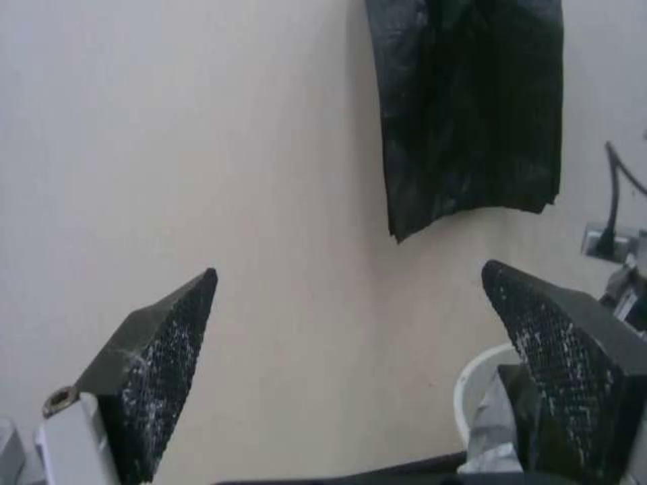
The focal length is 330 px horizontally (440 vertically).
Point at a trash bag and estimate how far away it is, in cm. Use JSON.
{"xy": [470, 76], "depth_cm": 48.1}
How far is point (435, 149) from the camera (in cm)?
49.5
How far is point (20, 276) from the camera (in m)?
0.45
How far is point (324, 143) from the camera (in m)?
0.48
